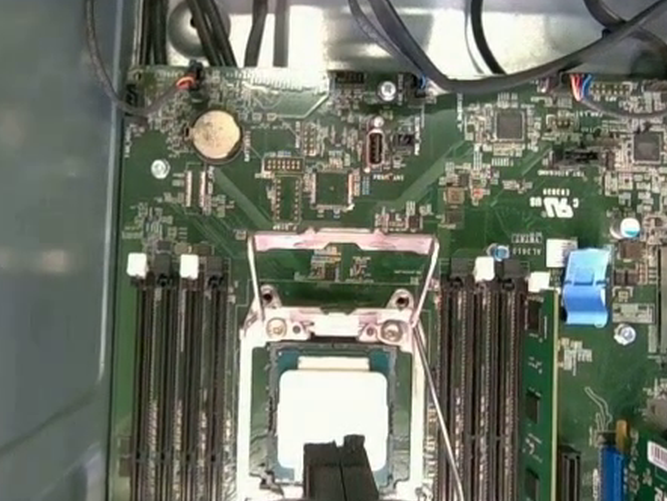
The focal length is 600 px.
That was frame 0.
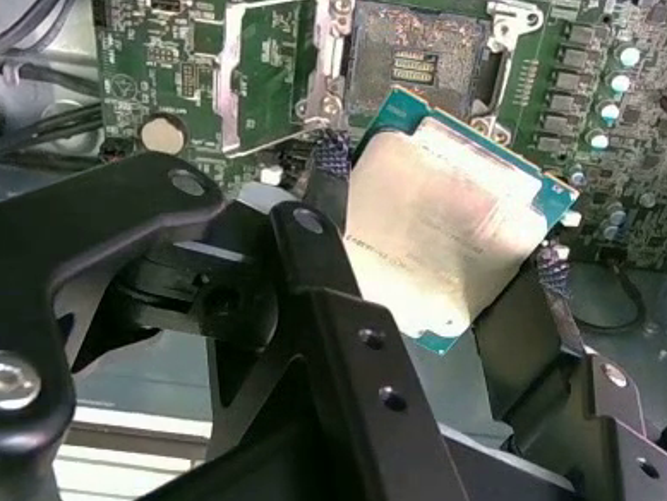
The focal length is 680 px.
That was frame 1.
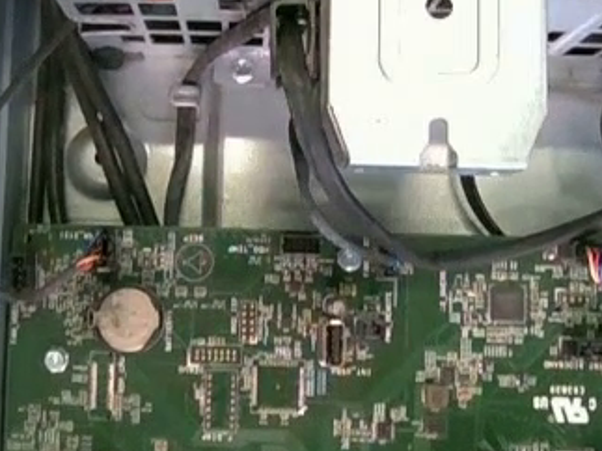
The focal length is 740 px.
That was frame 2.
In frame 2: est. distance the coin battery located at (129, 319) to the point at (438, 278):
10.1 cm
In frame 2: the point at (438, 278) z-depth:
24.5 cm
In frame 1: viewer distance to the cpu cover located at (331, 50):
30.1 cm
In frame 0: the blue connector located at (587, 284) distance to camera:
25.0 cm
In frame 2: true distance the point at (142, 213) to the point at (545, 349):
14.0 cm
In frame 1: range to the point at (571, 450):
10.1 cm
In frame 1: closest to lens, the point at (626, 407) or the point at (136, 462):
the point at (626, 407)
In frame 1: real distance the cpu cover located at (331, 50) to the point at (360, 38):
1.4 cm
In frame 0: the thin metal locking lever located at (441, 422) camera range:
24.1 cm
